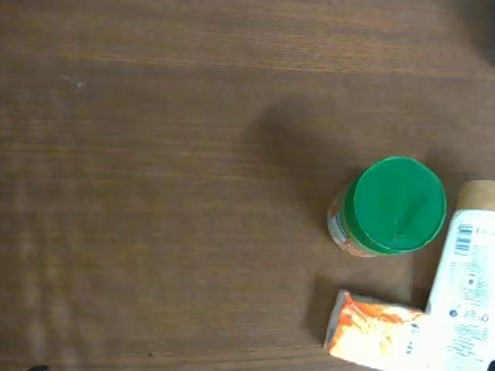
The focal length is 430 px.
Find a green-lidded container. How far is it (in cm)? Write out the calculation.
Pixel: (387, 210)
Endpoints: (361, 174), (415, 250)
Span in the image = sqrt((415 - 361)**2 + (250 - 174)**2) = 93 px
Actual span ~ 6.3 cm
Depth = focal length * actual span / span in the image = 430 * 6.3 / 93 = 29.1 cm
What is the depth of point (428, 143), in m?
0.390
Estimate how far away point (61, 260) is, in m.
0.346
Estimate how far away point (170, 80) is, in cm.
37.2
